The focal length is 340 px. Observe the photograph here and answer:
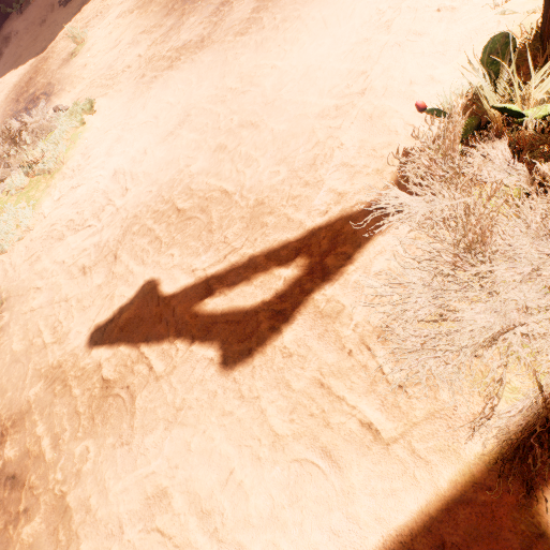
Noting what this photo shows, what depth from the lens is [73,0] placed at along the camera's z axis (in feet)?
34.6

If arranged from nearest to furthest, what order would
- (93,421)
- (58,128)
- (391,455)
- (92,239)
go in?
1. (391,455)
2. (93,421)
3. (92,239)
4. (58,128)

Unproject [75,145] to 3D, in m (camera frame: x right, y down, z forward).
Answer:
(-2.67, -1.72, 4.85)

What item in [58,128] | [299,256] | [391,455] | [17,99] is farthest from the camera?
[17,99]

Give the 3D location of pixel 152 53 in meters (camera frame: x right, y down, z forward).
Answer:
(-1.68, -3.06, 5.05)

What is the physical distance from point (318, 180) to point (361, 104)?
646 millimetres

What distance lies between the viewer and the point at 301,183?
7.69 feet

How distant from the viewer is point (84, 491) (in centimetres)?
198

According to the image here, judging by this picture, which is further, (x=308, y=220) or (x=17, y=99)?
(x=17, y=99)

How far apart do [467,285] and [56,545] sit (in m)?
2.55

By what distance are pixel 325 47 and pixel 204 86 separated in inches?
55.4

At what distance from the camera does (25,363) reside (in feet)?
9.68

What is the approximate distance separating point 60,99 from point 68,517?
6569mm

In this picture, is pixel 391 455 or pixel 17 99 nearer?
pixel 391 455

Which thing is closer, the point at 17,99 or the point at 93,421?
the point at 93,421

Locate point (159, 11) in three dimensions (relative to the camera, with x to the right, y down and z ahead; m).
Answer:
(-1.85, -4.22, 5.91)

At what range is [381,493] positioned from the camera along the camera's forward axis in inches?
49.7

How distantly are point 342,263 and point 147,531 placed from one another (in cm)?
170

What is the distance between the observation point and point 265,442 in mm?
1581

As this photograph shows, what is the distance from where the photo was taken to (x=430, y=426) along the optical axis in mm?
1300

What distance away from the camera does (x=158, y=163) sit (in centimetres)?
346

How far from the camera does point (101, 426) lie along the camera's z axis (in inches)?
85.4

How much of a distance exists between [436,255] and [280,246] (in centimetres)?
106
